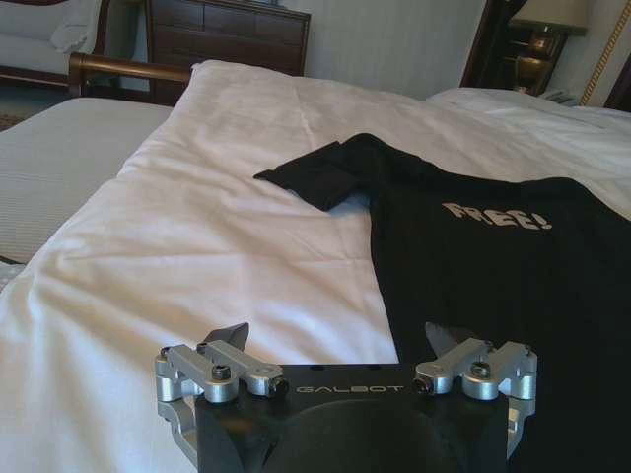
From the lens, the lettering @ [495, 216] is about 58.4 centimetres away.
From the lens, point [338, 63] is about 344.7 centimetres away.
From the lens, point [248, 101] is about 101.6 centimetres away.
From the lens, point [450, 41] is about 348.3 centimetres away.
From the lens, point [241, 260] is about 37.4 centimetres away.
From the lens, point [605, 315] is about 40.1 centimetres away.
